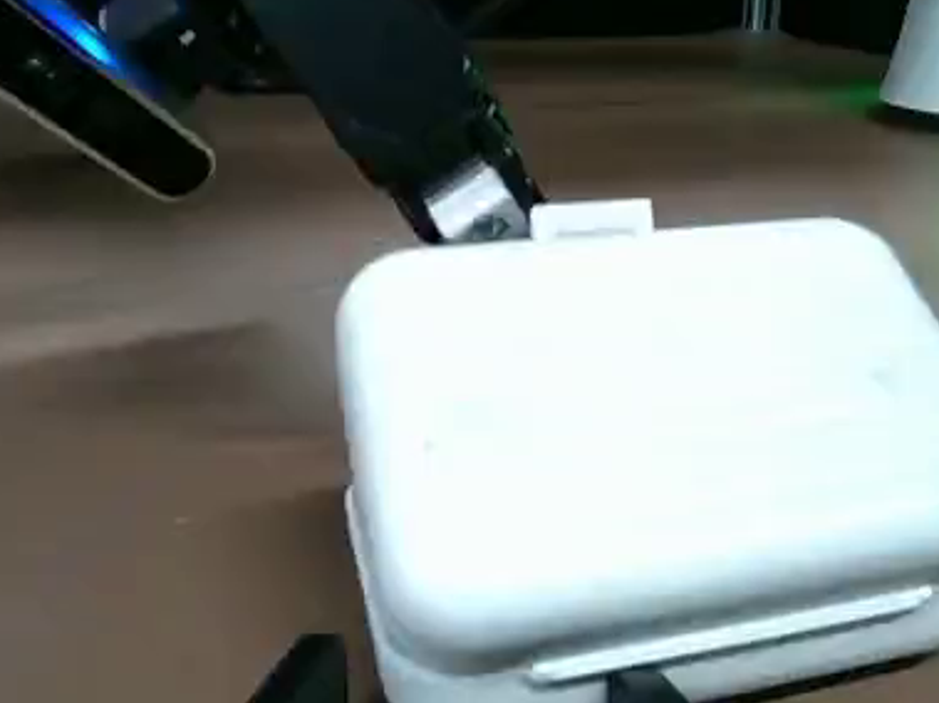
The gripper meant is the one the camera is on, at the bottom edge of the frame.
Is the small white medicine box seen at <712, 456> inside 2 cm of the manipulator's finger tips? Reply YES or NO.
NO.
